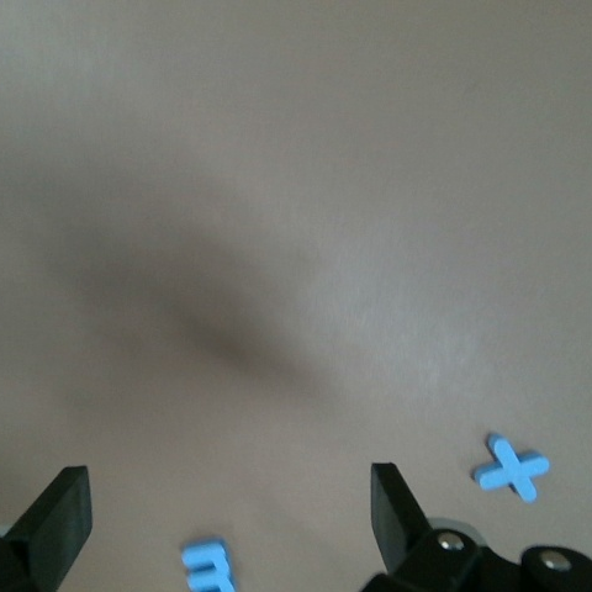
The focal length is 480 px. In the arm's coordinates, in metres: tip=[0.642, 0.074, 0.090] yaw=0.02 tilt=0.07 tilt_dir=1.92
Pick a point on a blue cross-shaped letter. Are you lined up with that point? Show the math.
Blue cross-shaped letter: at (513, 471)
Spot straight below the gripper: (245, 402)
Error right in the picture ~ 0.140 m
Error up in the picture ~ -0.037 m
Picture right, in the arm's axes = (cos(yaw), sin(yaw)) = (cos(0.02), sin(0.02)) = (1.000, 0.020)
Picture up, in the arm's axes = (-sin(yaw), cos(yaw)) = (-0.020, 1.000)
Move = error right * picture right + error up * picture up = 0.140 * (1.000, 0.020) + (-0.037) * (-0.020, 1.000) = (0.141, -0.034) m
Target = tip + move = (0.642, 0.074) + (0.141, -0.034) = (0.783, 0.040) m
Distance to move = sqrt(0.141**2 + (-0.034)**2) = 0.145 m
Lined up (within 0.02 m)? 0.145 >= 0.02, so no
